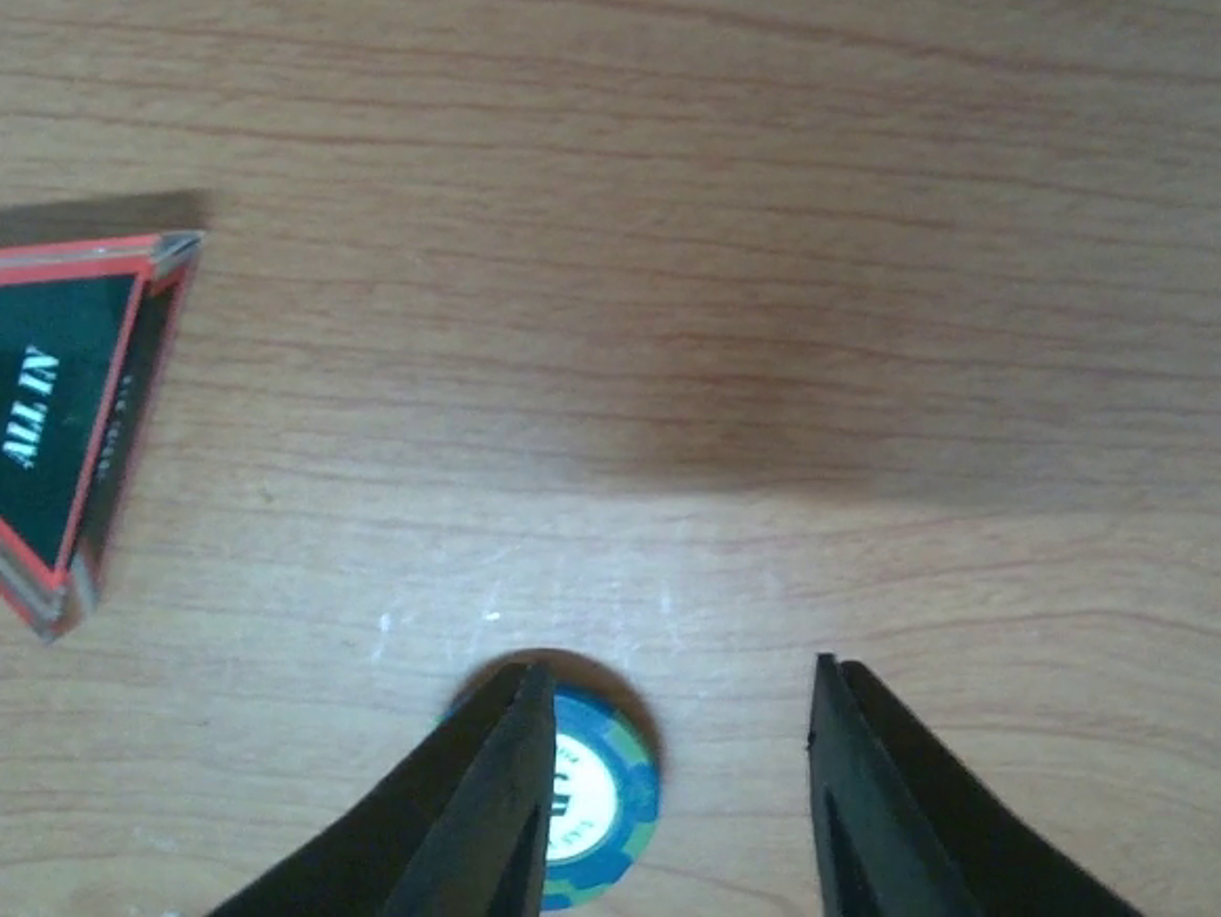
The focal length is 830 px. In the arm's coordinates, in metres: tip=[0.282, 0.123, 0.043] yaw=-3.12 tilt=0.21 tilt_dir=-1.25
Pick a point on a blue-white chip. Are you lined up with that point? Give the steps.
Blue-white chip: pixel (603, 811)
Going straight down, the gripper lands at: (696, 575)
Error right in the picture: about -0.015 m
Error up in the picture: about -0.040 m
Picture right, in the arm's axes = (cos(yaw), sin(yaw)) = (cos(-3.12), sin(-3.12)) = (-1.000, -0.022)
Picture up, in the arm's axes = (-sin(yaw), cos(yaw)) = (0.022, -1.000)
Move = error right * picture right + error up * picture up = -0.015 * (-1.000, -0.022) + (-0.040) * (0.022, -1.000) = (0.014, 0.040) m
Target = tip + move = (0.282, 0.123) + (0.014, 0.040) = (0.296, 0.163) m
Distance to move = sqrt(0.014^2 + 0.040^2) = 0.042 m
Lined up (within 0.02 m)? 0.042 >= 0.02, so no
